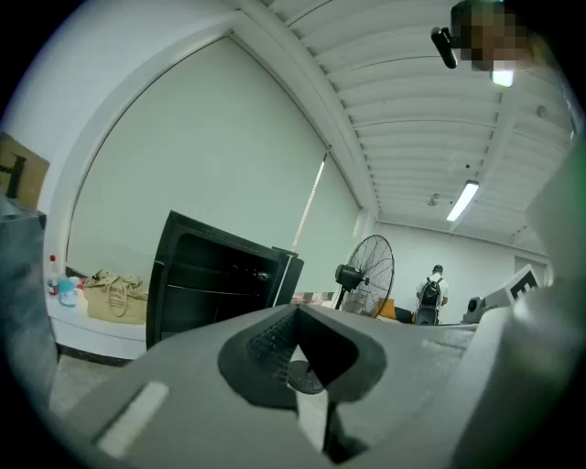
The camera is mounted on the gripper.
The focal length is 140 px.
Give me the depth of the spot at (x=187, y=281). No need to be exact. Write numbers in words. four hundred seventy millimetres
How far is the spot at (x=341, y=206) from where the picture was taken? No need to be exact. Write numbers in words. two thousand seventy-eight millimetres
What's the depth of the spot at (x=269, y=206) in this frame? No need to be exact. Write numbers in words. one thousand one hundred forty-three millimetres
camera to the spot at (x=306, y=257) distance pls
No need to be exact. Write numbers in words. one thousand six hundred nine millimetres
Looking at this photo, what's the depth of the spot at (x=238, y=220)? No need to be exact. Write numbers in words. nine hundred sixty millimetres
